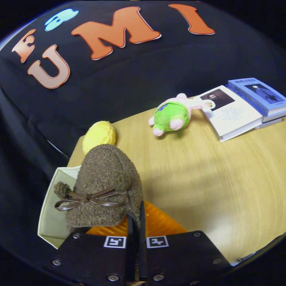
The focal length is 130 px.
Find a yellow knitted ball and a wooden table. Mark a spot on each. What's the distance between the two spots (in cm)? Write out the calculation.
Yellow knitted ball: at (99, 135), depth ~ 50.8 cm
Wooden table: at (236, 179), depth ~ 25.2 cm
Offset in the image plane ~ 43.4 cm
Depth offset = 50.8 - 25.2 = 25.6 cm
Distance = sqrt(offset in the image plane**2 + depth offset**2) = sqrt(43.4**2 + 25.6**2) = 50.4 cm
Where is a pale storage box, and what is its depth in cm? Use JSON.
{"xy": [51, 206], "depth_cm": 25.0}
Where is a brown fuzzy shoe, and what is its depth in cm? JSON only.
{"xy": [106, 179], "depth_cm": 13.3}
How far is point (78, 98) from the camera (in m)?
0.63
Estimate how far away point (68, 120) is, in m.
0.75
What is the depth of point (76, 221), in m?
0.09
